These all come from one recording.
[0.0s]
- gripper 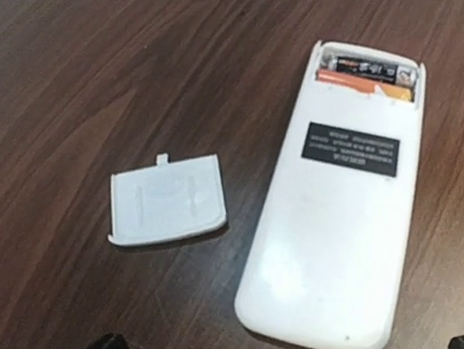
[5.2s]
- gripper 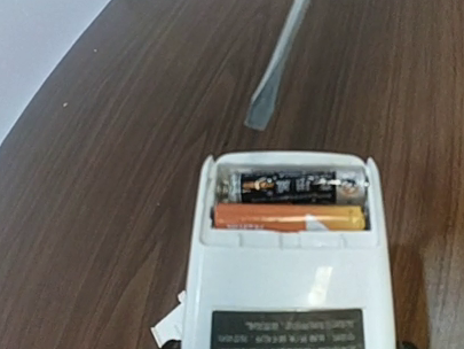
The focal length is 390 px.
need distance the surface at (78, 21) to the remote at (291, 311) about 718 mm
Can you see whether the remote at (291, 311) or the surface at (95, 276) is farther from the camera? the surface at (95, 276)
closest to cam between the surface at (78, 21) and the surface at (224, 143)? the surface at (224, 143)
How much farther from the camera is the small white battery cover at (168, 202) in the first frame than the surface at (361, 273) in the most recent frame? 68 mm
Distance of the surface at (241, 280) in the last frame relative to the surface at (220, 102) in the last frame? about 195 mm
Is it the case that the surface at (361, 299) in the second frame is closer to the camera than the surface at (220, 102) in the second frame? yes
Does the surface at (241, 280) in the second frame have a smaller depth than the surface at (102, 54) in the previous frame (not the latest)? yes
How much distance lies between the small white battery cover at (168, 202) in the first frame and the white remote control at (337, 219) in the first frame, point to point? about 70 mm
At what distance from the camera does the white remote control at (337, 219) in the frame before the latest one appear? about 132 mm
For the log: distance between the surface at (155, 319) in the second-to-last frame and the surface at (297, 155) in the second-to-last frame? about 84 mm
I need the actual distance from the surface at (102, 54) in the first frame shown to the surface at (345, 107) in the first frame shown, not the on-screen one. about 142 mm
